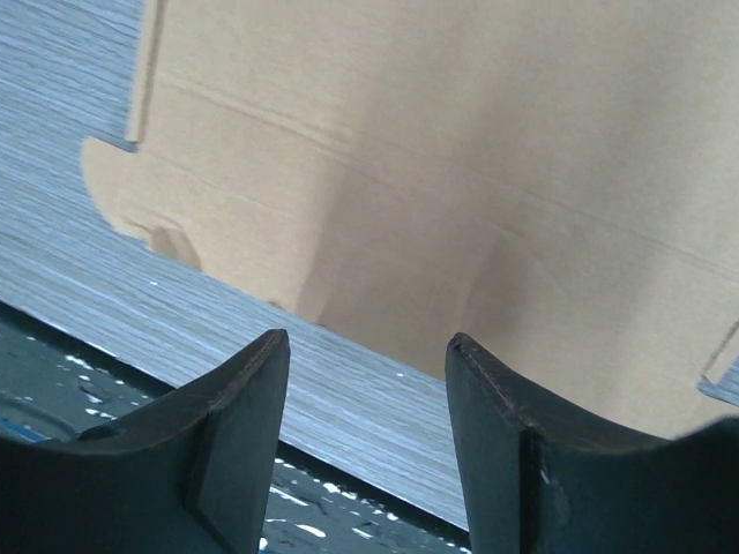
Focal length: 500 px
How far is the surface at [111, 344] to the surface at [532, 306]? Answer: 0.196 m.
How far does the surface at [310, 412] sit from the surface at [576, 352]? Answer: 0.120 m.
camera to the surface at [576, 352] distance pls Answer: 0.149 m.
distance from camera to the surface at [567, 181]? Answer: 0.137 m.
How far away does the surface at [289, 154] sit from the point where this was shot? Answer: 0.157 m.
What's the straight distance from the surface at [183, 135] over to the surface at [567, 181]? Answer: 0.122 m.
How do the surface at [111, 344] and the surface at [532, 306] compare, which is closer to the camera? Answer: The surface at [532, 306].
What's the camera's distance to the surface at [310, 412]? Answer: 0.221 m.
